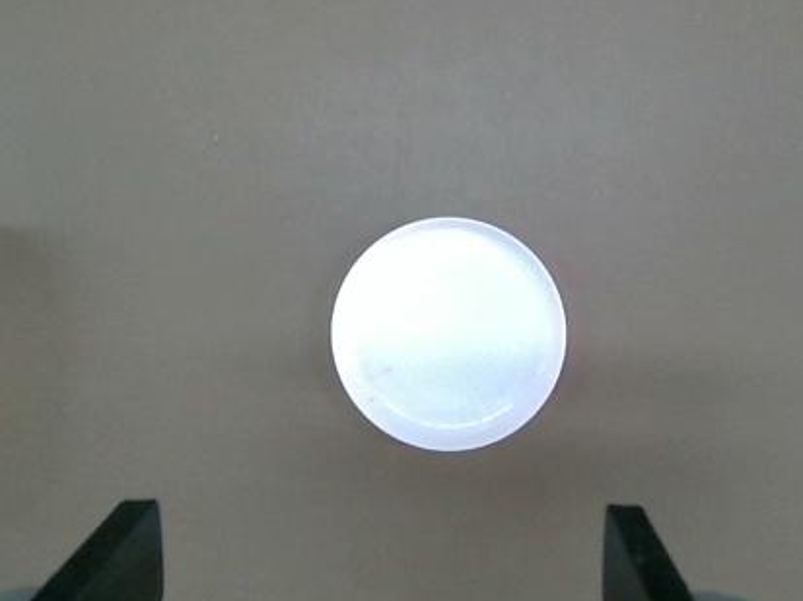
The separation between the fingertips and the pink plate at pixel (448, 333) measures 0.449 metres.
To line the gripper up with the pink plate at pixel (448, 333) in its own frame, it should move 0.022 metres to the right and 0.059 metres down.
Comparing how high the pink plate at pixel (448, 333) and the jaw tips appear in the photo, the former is higher.
